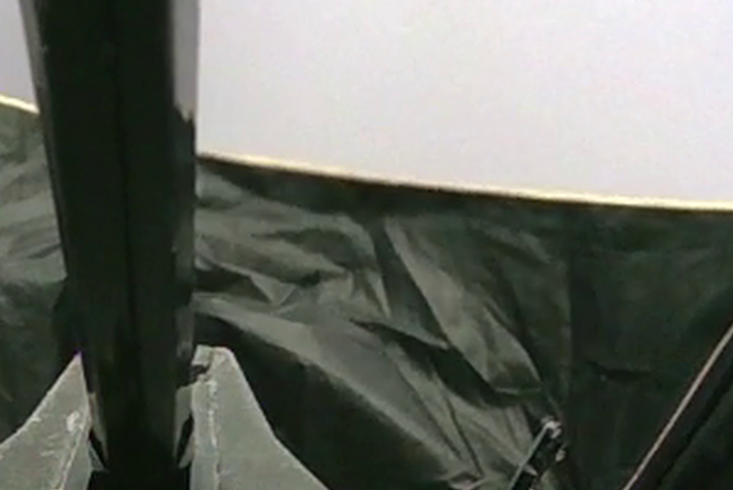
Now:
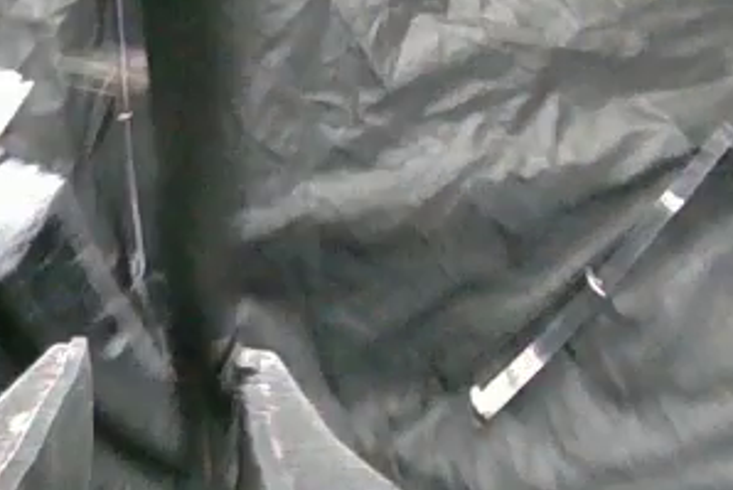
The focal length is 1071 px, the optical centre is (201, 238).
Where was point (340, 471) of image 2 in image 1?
on the gripper
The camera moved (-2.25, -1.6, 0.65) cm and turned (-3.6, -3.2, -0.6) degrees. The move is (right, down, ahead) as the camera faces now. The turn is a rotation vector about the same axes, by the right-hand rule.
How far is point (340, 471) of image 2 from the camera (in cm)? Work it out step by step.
In image 1: it moves with the camera, so can't triangulate
Depth by eye ≈ 10.0 cm
